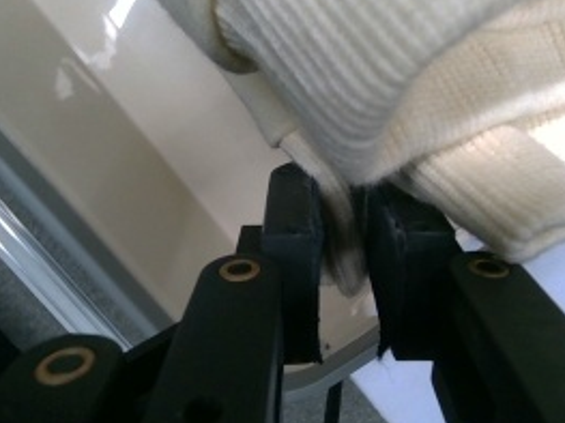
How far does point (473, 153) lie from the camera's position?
0.308 feet

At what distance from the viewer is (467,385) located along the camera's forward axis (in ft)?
0.234

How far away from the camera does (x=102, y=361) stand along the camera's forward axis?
0.062m

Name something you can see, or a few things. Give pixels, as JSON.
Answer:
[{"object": "ribbed garment", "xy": [505, 91]}]

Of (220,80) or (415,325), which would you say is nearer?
(415,325)

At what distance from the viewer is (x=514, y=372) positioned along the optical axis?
54mm

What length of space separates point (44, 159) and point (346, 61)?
128mm

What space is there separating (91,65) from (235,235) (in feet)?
0.328

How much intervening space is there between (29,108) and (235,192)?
89 mm

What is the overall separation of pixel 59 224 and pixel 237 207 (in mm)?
90

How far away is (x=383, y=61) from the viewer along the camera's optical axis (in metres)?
0.075

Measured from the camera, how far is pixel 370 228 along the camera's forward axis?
10.1 centimetres

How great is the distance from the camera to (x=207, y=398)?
53mm

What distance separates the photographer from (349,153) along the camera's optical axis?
0.294 feet

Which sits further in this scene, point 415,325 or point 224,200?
point 224,200

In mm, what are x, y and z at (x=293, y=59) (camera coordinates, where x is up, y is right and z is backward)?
(26, 2, -82)

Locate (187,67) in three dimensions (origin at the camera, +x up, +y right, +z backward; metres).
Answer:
(0.064, -0.042, -0.214)
